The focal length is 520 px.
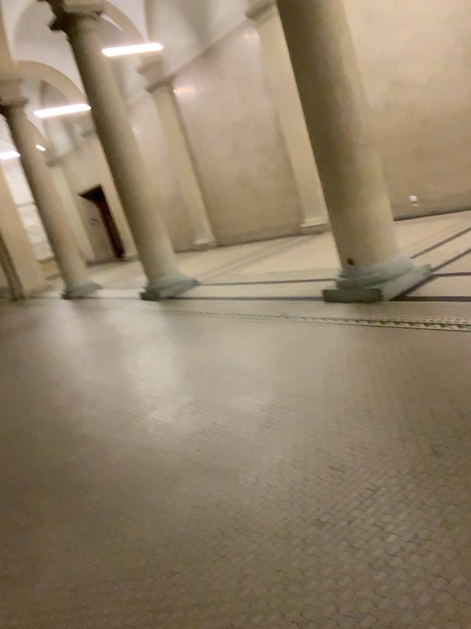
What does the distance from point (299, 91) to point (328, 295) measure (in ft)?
5.85

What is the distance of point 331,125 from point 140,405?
278 centimetres

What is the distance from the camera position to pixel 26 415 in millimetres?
3943

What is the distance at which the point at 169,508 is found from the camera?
227cm

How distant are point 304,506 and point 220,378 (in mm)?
1685

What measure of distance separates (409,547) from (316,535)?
0.33 metres

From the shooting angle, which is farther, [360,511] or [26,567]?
[26,567]

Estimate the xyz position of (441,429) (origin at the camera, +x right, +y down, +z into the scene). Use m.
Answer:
(0.91, 0.53, 2.29)

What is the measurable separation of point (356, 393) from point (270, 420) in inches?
19.4

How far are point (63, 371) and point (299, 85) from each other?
327cm

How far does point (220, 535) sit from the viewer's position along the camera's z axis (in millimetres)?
2002

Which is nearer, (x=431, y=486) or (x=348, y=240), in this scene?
(x=431, y=486)

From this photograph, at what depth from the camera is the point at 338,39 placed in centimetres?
433

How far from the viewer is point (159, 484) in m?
2.49

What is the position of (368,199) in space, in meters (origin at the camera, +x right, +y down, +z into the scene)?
(1.18, -0.96, 4.61)

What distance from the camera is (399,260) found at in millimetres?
4867

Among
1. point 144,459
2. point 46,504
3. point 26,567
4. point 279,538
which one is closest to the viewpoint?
point 279,538

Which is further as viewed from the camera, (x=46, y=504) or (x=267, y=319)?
(x=267, y=319)

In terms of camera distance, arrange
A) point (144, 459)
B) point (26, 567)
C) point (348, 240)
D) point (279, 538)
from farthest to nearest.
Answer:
point (348, 240)
point (144, 459)
point (26, 567)
point (279, 538)

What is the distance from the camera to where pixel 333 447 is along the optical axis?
7.85 feet

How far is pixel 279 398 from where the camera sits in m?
3.07

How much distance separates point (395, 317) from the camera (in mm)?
3902

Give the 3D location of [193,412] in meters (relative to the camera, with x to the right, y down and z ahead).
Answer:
(-0.25, 0.65, 3.22)
